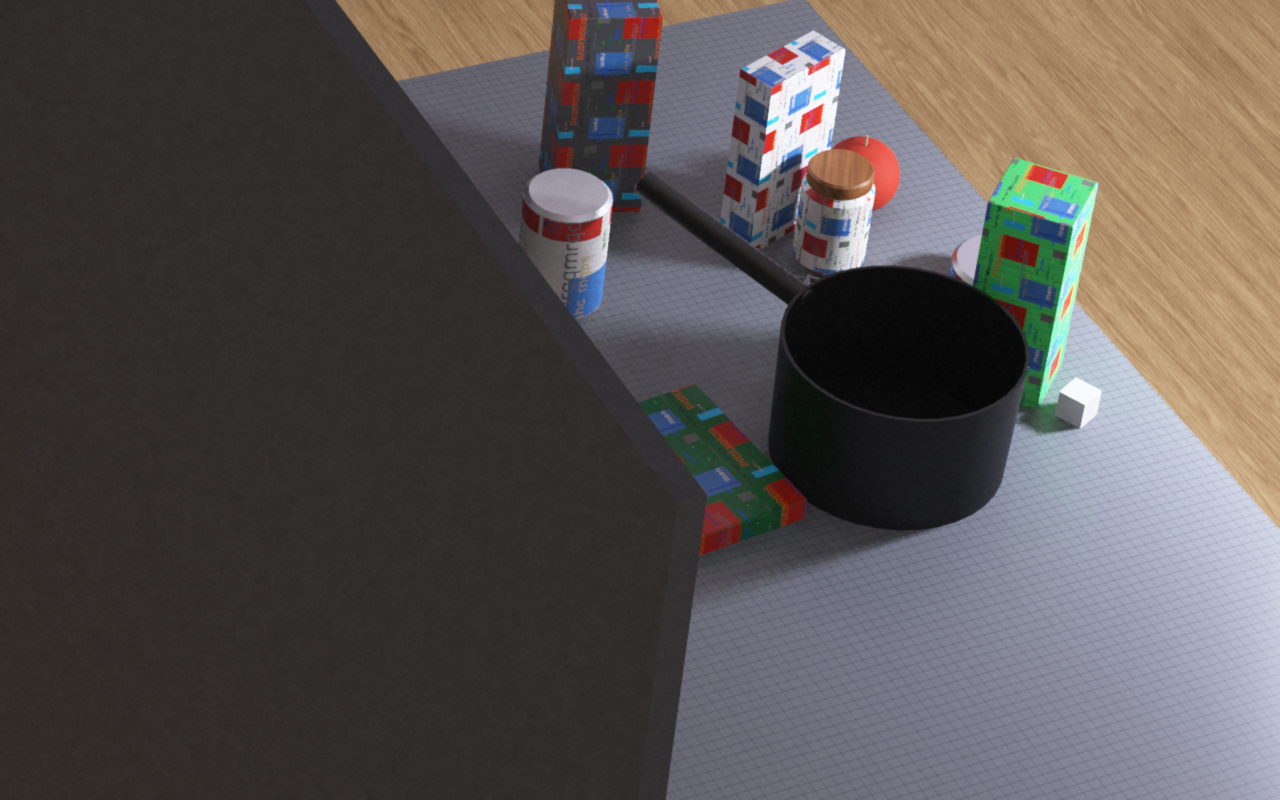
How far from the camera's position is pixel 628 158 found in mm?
3566

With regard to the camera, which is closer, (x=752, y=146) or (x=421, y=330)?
(x=421, y=330)

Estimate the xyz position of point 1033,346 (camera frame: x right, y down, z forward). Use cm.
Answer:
(32.3, -4.4, 340.5)

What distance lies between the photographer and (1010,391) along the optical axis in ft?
10.734

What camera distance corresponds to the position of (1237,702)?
3185mm

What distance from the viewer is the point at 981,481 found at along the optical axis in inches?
130.30

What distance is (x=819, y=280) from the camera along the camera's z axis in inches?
132.32

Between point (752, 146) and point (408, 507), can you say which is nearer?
point (408, 507)

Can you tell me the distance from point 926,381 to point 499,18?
6.325ft

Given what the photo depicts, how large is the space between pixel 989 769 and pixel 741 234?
64.7 cm

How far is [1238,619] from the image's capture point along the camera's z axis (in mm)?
3261

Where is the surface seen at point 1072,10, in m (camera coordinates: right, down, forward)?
(0.563, -0.507, 5.408)

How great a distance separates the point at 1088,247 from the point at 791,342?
1697 mm

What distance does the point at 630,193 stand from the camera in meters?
3.590

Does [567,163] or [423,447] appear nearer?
[423,447]

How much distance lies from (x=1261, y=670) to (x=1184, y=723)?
3.71 inches

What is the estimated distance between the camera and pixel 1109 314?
16.093 feet

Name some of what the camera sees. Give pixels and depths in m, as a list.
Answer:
- box [779, 135]: 3.506 m
- block [1078, 403]: 3.417 m
